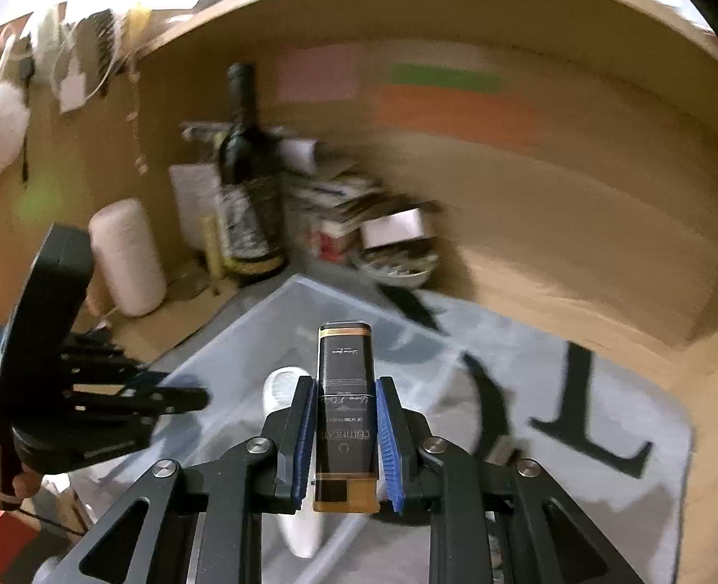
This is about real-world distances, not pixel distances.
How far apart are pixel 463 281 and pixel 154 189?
0.476 metres

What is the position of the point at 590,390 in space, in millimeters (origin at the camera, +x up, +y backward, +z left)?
(-106, -267, -267)

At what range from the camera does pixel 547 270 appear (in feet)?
1.170

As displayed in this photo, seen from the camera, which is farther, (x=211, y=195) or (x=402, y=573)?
(x=211, y=195)

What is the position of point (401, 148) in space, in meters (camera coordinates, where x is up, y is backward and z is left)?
(0.195, -0.384, -0.059)

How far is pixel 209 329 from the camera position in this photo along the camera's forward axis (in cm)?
32.9

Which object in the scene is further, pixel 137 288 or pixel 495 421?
pixel 137 288

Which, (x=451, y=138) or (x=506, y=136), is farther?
(x=451, y=138)

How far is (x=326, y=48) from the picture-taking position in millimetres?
346

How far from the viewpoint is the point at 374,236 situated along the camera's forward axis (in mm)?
382

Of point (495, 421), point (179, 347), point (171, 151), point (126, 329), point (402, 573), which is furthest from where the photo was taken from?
point (171, 151)

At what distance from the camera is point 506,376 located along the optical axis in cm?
29.1

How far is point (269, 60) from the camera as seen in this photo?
393 mm

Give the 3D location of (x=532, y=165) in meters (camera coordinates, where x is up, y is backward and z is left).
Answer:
(0.154, -0.306, -0.210)

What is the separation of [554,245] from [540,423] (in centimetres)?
22.1

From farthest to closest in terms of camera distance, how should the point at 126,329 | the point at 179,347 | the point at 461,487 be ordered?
the point at 126,329 > the point at 179,347 > the point at 461,487

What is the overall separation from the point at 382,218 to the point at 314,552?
0.348 metres

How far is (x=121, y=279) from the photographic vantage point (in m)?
0.311

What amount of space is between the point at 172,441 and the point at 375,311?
212mm

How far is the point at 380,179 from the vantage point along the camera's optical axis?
0.423 m

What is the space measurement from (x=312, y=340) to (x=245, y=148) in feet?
0.705

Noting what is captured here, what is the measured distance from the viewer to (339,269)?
0.388m

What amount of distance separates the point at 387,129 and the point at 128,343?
0.446 metres
